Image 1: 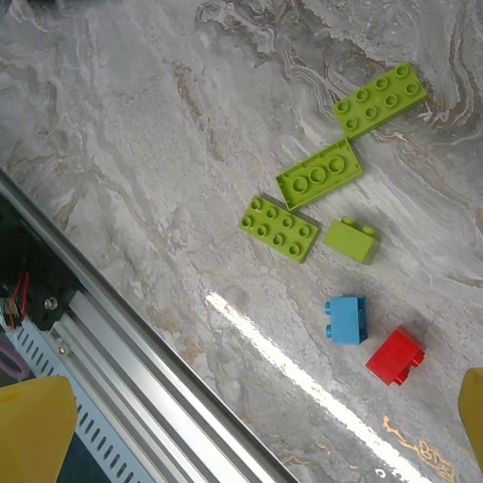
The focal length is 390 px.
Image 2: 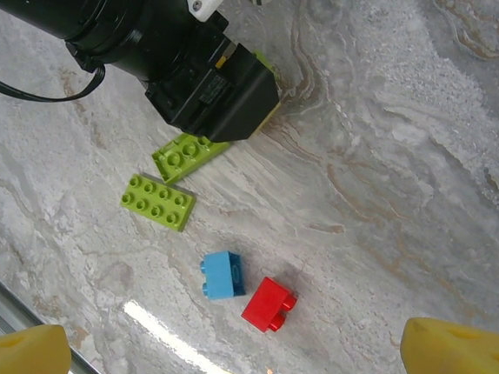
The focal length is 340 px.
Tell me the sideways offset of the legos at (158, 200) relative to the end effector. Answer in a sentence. Measured sideways from the fingers, the position of the legos at (158, 200) is 6.2 centimeters to the left.
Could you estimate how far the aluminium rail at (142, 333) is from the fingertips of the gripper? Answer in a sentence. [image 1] The gap from the gripper tips to the aluminium rail at (142, 333) is around 31.1 centimeters.
